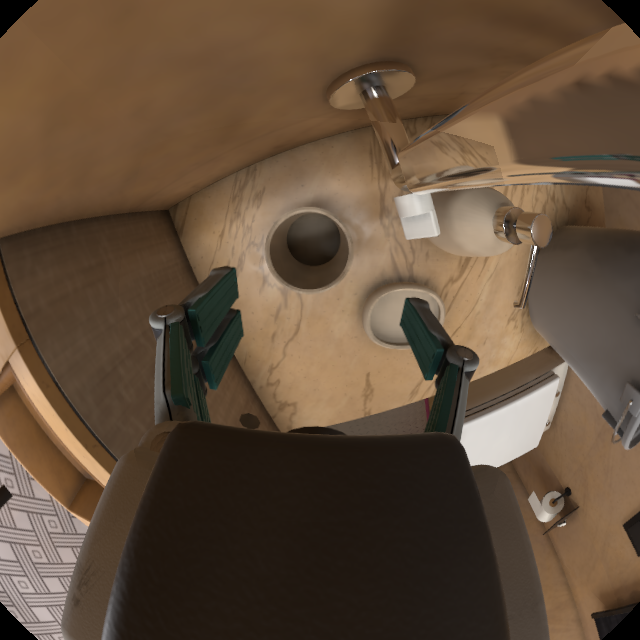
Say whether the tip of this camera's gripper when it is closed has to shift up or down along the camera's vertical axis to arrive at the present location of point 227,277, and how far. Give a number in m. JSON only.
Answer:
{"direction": "up", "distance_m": 0.019}

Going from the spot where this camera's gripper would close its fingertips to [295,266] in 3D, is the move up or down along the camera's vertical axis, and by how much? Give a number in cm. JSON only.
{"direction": "up", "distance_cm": 5.5}

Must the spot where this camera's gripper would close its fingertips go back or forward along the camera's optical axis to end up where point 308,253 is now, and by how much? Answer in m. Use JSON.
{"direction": "forward", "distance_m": 0.167}

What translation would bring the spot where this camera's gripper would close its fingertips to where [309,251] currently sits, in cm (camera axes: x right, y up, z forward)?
(-1.3, 8.0, 16.6)

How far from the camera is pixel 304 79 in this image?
0.108m

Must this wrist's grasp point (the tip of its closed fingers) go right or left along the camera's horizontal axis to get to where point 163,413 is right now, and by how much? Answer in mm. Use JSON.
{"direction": "left", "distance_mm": 40}

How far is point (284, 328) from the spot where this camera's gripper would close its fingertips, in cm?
21.7

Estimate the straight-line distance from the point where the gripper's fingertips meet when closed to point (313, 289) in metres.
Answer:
0.083

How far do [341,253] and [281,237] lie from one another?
6.3cm

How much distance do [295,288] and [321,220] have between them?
0.383 feet

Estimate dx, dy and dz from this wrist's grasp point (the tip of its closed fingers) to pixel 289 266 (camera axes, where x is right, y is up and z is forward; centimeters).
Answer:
(-3.1, 5.2, 12.1)

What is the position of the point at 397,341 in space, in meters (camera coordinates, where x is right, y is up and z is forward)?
(0.104, -0.029, 0.333)

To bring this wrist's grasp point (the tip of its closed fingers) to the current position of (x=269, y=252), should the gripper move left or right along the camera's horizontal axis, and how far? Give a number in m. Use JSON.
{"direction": "left", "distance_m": 0.041}

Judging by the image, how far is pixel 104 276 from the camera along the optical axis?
0.165 meters

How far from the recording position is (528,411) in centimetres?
57.5

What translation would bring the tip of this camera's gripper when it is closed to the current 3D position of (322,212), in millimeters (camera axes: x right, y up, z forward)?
(2, 81, 54)

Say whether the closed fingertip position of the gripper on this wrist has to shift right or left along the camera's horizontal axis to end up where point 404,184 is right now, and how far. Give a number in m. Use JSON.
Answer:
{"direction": "right", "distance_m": 0.054}

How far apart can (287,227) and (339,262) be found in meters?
0.072

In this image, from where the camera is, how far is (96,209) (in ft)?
0.482

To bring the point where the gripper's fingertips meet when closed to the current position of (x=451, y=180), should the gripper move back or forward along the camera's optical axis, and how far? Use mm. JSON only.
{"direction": "back", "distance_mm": 52}
